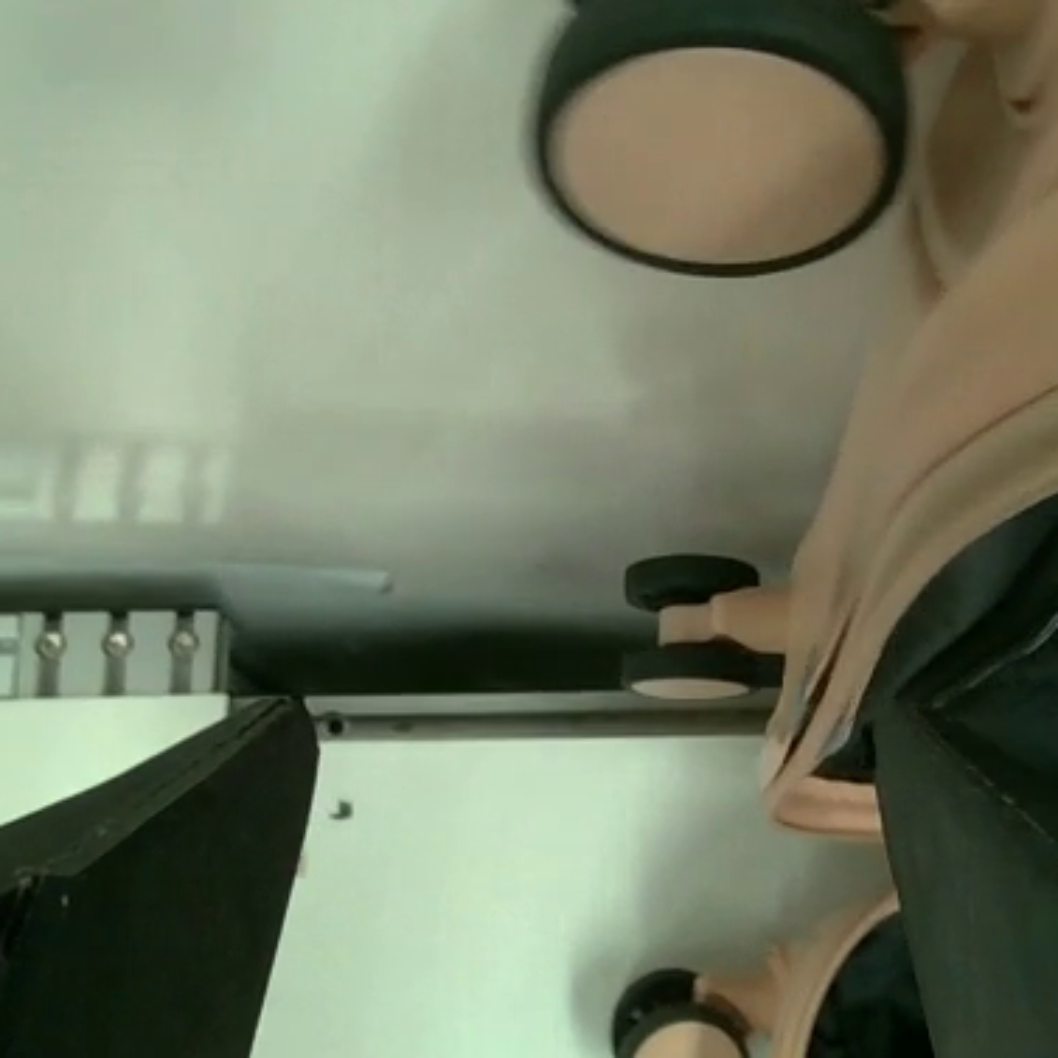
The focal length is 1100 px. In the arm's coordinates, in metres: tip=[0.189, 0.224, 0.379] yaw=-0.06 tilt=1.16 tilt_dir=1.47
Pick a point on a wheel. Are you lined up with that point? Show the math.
Wheel: at (722, 94)
Going straight down, the gripper lands at: (535, 853)
Offset right in the picture ≈ 0.014 m
Offset up in the picture ≈ 0.074 m
Picture right, in the arm's axes = (cos(yaw), sin(yaw)) = (cos(-0.06), sin(-0.06)) = (0.998, -0.060)
Picture up, in the arm's axes = (-sin(yaw), cos(yaw)) = (0.060, 0.998)
Move = offset right × picture right + offset up × picture up = 0.014 × (0.998, -0.060) + 0.074 × (0.060, 0.998) = (0.018, 0.073) m
New position = tip + move = (0.189, 0.224) + (0.018, 0.073) = (0.207, 0.297) m
Distance to move = √(0.018² + 0.073²) = 0.075 m
Lined up (within 0.02 m)? 0.075 ≥ 0.02, so no
